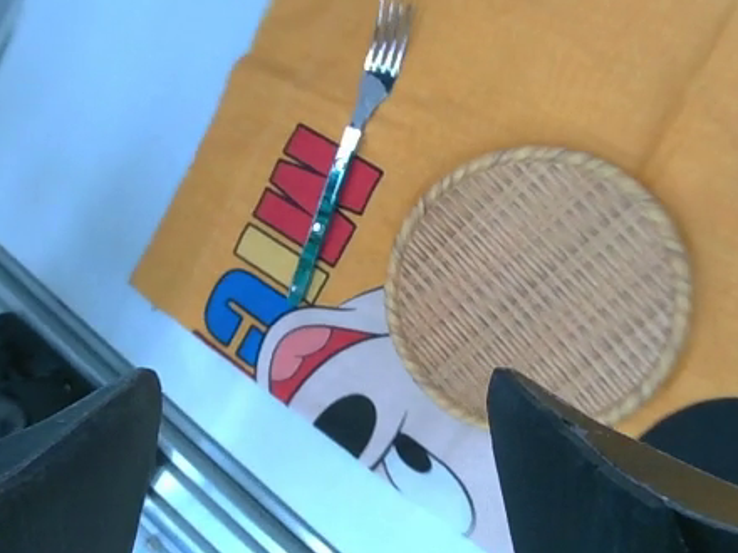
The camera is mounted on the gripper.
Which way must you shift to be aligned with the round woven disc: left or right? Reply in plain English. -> The round woven disc? right.
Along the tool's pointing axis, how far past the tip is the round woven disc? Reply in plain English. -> That'd be 19.5 cm.
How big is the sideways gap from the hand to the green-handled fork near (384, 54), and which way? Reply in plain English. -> Looks like 3.6 cm to the right.
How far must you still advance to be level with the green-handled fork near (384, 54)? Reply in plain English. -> That'd be 32.4 cm.
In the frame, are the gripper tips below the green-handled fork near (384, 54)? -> Yes.
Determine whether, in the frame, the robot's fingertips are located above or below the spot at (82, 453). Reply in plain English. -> The robot's fingertips appear above the spot at (82, 453) in the frame.
